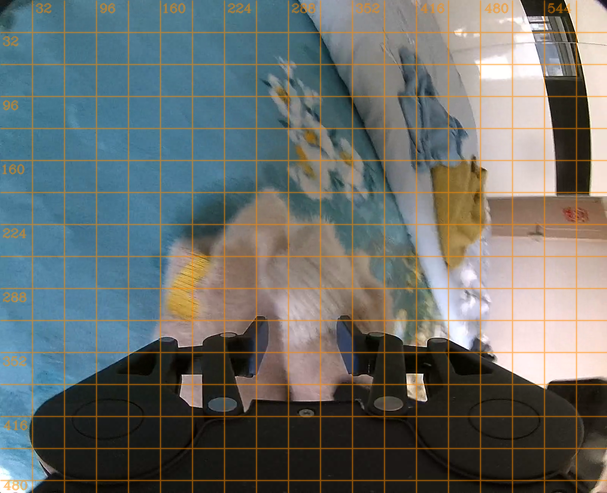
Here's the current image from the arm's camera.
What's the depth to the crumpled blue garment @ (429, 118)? I'd estimate 51.2 centimeters.
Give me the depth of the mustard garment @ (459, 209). Depth: 56.9 centimeters.
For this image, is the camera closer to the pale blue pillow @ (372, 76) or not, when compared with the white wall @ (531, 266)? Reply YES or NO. YES
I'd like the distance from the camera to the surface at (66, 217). The camera is 14.1 centimeters from the surface at (66, 217).
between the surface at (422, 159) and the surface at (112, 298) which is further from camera The farther one is the surface at (422, 159).
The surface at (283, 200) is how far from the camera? The depth is 29.9 centimeters.
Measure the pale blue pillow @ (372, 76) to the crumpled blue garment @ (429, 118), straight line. roughly 22.4 centimeters
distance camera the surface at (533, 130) Estimated at 117.5 centimeters.
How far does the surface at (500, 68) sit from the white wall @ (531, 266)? My estimate is 198.4 centimeters.
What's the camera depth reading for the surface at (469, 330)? The depth is 86.7 centimeters.
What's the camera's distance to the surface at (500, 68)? 104.1 centimeters, roughly.
